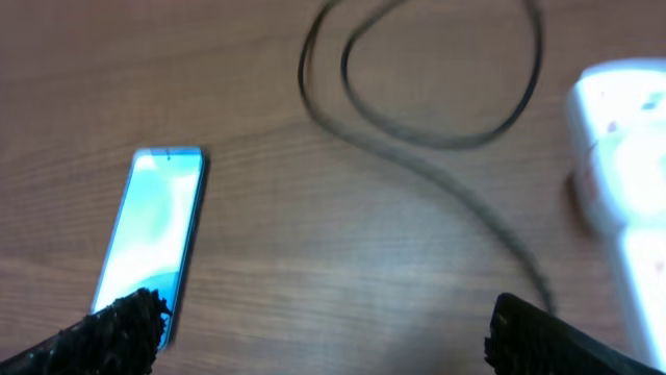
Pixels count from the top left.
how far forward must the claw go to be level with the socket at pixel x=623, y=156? 96 mm
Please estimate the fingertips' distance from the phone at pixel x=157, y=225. 237 mm
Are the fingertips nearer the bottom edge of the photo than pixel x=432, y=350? no
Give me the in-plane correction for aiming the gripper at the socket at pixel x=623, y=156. right: 155 mm, then up: 12 mm
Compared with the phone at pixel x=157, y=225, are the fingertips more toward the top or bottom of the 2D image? bottom
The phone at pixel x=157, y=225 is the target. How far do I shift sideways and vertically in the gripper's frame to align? left: 146 mm, then down: 76 mm
